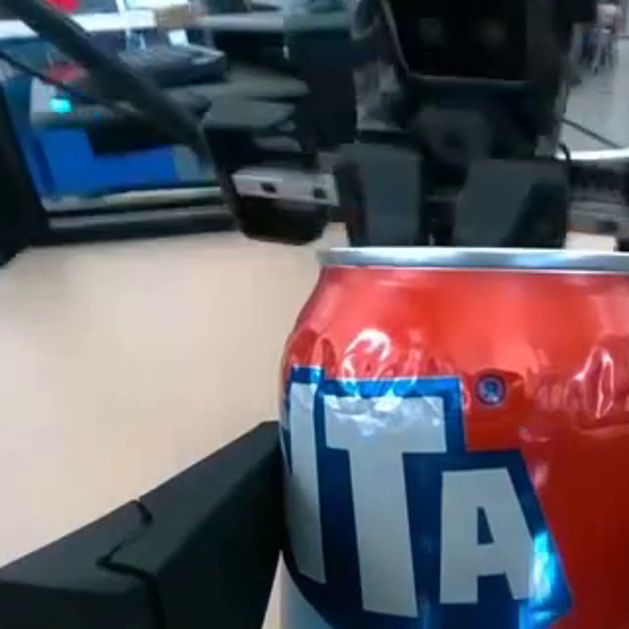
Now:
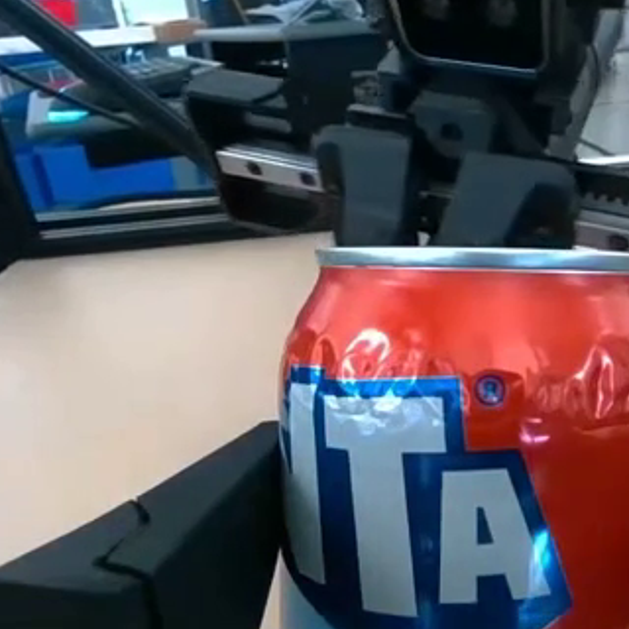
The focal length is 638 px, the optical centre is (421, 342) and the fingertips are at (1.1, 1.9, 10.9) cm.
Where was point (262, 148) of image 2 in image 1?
[274, 168]
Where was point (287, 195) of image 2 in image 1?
[300, 209]
